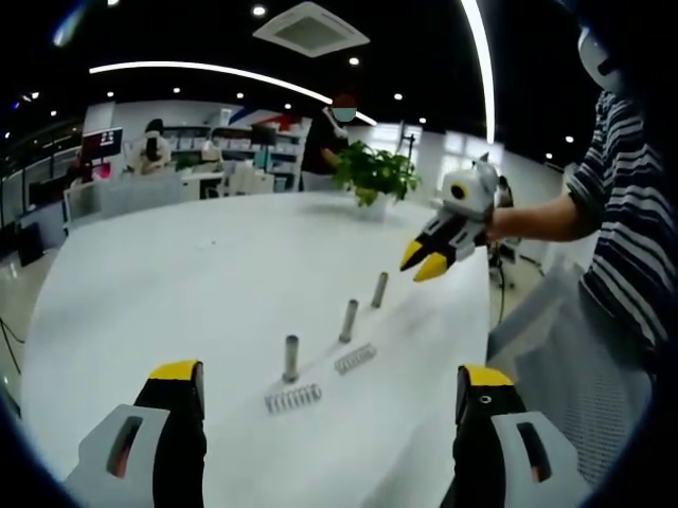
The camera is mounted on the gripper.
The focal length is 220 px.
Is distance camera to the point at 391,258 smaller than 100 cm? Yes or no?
Yes.

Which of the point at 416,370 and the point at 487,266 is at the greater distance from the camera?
The point at 487,266.

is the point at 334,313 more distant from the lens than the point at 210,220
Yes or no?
No.

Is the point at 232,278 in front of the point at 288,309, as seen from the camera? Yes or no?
No.

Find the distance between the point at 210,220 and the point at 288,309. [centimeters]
53 cm.

